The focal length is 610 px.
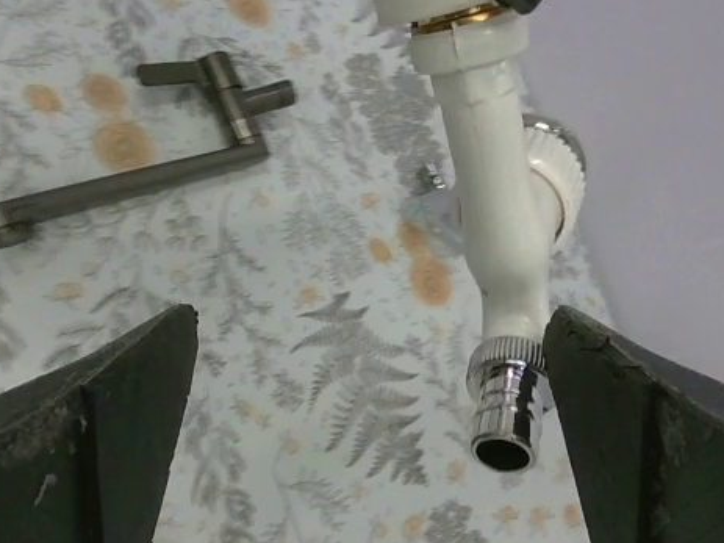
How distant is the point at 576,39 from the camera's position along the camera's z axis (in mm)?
649

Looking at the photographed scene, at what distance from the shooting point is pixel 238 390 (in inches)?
15.92

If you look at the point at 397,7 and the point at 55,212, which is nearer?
the point at 397,7

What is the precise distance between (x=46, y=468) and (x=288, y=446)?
0.339 metres

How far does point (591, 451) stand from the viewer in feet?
0.392

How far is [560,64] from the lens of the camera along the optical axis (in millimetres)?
669

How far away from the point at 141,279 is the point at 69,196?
0.066m

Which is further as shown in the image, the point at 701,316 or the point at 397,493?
the point at 701,316

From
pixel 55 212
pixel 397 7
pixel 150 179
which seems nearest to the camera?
pixel 397 7

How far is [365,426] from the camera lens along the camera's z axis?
448mm

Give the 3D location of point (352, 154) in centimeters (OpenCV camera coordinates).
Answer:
(-0.8, -10.0, 52.2)

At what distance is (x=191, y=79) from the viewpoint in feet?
1.424

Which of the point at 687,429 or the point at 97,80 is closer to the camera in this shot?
the point at 687,429

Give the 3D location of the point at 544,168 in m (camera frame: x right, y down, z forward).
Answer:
(0.047, -0.027, 0.155)

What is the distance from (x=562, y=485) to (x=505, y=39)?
0.495 m

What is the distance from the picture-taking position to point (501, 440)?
133mm

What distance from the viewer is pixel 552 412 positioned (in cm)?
55.6

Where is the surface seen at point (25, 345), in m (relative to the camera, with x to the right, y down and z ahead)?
(-0.187, 0.041, 0.345)

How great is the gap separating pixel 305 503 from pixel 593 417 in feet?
1.062

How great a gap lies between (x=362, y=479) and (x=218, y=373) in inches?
4.99

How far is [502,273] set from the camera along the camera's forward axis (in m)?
0.150

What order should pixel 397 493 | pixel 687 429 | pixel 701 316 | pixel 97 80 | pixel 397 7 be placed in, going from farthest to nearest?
pixel 701 316 → pixel 397 493 → pixel 97 80 → pixel 397 7 → pixel 687 429
